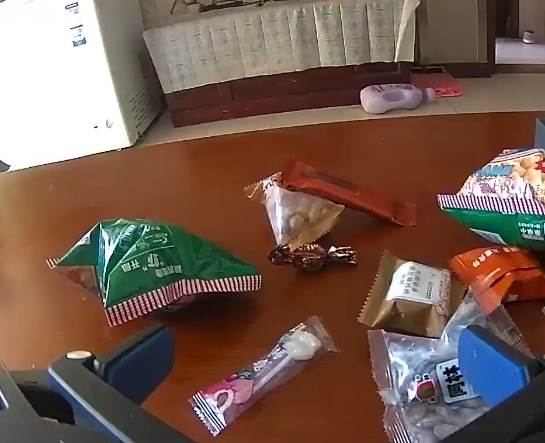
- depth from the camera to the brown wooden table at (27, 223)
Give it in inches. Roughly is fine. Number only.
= 19
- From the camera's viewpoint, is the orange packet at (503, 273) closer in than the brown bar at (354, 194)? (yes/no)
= Yes
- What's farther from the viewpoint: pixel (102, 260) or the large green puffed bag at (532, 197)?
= pixel (102, 260)
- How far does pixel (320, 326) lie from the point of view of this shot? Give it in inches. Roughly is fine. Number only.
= 10
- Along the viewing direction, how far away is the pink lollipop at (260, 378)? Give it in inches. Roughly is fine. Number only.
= 9
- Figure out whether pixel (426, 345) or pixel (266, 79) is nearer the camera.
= pixel (426, 345)
